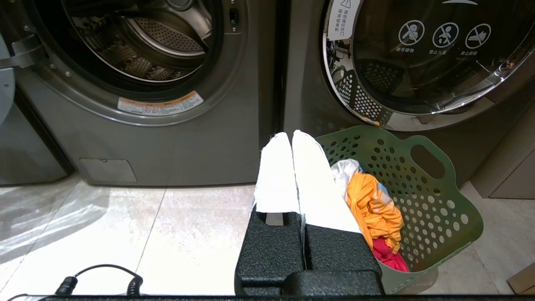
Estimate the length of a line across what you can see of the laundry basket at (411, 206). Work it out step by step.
True size ≈ 36.8 cm
Edge pixels: (376, 127), (438, 265)
Size in the image = √((438 - 376)² + (265 - 127)²) = 151 px
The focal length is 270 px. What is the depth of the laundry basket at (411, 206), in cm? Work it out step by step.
Depth = focal length · true size / size in the image = 270 · 36.8 / 151 = 65.8 cm
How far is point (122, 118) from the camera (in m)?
0.736
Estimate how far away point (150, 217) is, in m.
0.851
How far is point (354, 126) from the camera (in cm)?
73.2
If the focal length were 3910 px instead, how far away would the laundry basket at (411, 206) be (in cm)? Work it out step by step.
Depth = focal length · true size / size in the image = 3910 · 36.8 / 151 = 952.9 cm
